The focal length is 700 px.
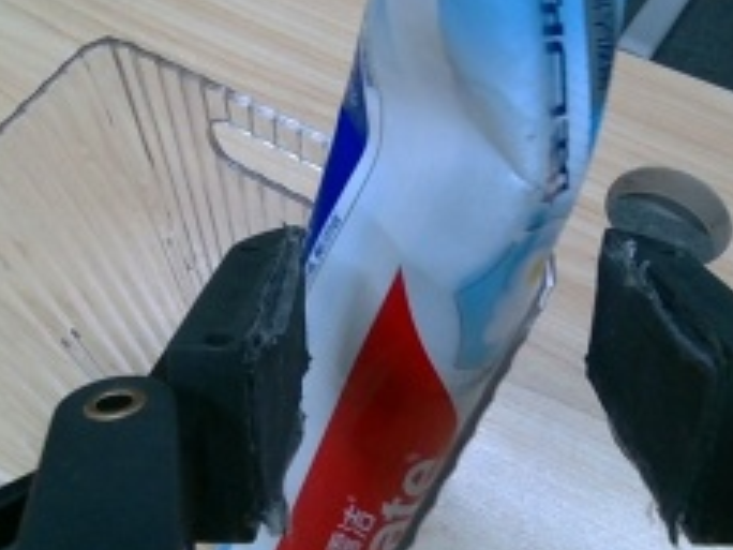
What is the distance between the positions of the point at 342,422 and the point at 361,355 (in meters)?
0.014

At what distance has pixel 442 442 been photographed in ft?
0.373

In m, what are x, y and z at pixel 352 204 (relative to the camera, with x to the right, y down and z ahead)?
(-0.002, -0.011, 0.105)

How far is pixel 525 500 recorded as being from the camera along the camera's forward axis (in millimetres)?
213

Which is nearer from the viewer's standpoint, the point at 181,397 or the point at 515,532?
the point at 181,397

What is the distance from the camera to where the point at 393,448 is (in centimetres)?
11.4

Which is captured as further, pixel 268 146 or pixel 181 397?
pixel 268 146

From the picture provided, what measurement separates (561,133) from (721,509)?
4.8 centimetres

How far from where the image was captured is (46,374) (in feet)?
0.603

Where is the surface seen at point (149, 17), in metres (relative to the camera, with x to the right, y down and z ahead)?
(-0.103, -0.122, 0.333)

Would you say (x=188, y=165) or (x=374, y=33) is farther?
(x=188, y=165)

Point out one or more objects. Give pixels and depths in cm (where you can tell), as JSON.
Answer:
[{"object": "small grey round disc", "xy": [670, 210], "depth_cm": 28.3}, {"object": "clear plastic container", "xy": [1, 310]}]

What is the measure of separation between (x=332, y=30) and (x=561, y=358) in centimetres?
18.9

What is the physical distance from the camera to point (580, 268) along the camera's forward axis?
0.847ft

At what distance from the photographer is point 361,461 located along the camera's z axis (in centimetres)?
11.6

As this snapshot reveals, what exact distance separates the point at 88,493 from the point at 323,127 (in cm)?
25.2

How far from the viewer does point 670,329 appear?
0.078m

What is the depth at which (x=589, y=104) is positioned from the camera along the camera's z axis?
91mm
